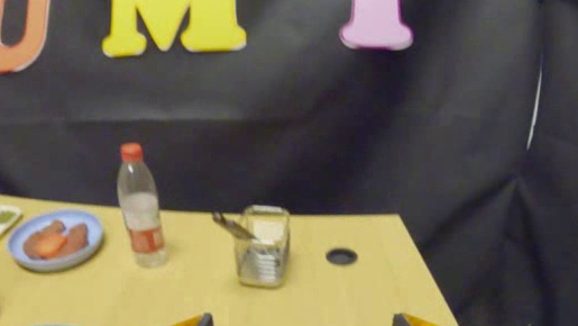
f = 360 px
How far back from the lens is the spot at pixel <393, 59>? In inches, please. 30.6 in
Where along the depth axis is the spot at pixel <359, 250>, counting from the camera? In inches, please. 23.4 in
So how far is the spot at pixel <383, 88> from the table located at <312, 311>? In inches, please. 23.2 in
